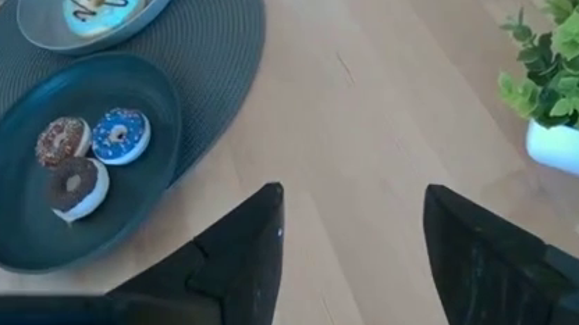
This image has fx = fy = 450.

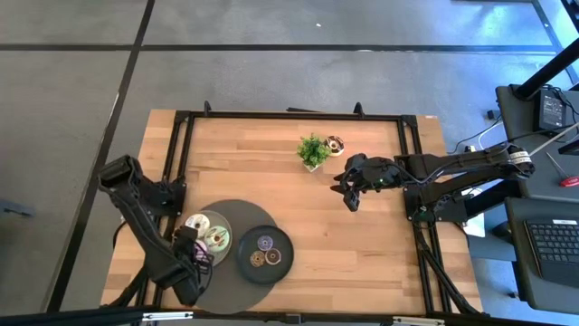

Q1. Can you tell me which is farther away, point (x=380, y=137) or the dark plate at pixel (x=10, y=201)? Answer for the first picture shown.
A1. the dark plate at pixel (x=10, y=201)

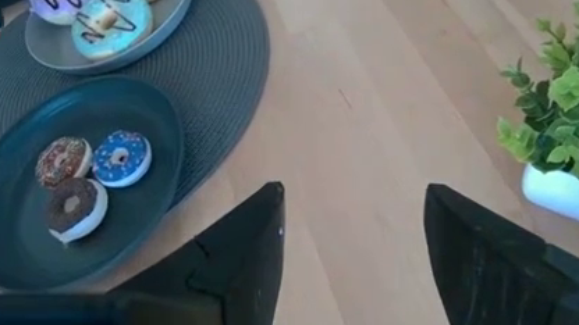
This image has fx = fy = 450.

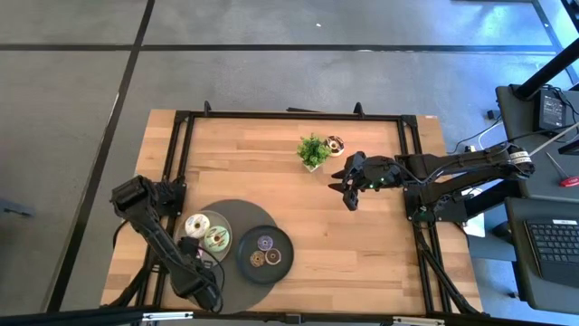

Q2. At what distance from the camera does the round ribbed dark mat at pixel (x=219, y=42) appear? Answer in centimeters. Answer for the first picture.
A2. around 40.6 centimeters

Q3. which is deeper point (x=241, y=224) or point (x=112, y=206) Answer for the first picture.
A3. point (x=112, y=206)

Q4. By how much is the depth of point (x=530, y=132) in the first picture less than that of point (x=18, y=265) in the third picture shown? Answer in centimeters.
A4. 10.4 centimeters

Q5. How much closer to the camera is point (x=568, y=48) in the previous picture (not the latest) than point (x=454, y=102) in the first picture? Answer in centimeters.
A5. 11.5 centimeters

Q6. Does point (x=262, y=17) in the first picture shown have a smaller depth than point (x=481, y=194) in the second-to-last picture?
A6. no

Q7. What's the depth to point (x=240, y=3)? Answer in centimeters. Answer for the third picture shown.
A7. around 45.5 centimeters

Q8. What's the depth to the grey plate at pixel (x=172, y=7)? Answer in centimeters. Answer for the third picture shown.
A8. around 46.3 centimeters

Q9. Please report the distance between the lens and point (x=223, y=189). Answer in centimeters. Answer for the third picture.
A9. around 36.0 centimeters

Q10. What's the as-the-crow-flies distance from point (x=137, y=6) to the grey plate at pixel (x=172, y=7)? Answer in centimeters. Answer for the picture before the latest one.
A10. around 3.4 centimeters

